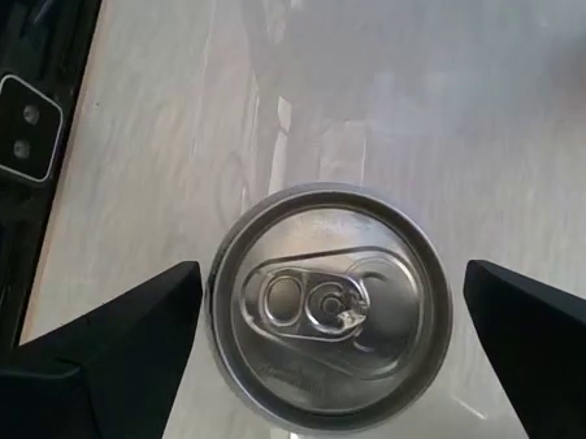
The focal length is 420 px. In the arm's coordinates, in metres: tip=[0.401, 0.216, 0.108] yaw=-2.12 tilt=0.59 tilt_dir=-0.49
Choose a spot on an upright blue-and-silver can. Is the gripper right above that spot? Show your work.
Upright blue-and-silver can: at (330, 299)
Spot straight below the gripper: (338, 277)
Error right in the image ≈ -0.003 m
Error up in the image ≈ -0.007 m
Image right, in the arm's axes = (cos(yaw), sin(yaw)) = (cos(-2.12), sin(-2.12)) = (-0.522, -0.853)
Image up, in the arm's axes = (-sin(yaw), cos(yaw)) = (0.853, -0.522)
Move = error right × image right + error up × image up = -0.003 × (-0.522, -0.853) + (-0.007) × (0.853, -0.522) = (-0.004, 0.006) m
Goal = tip + move = (0.401, 0.216) + (-0.004, 0.006) = (0.397, 0.222) m
Distance to move = √((-0.004)² + 0.006²) = 0.007 m
Lined up (within 0.02 m)? 0.007 < 0.02, so yes
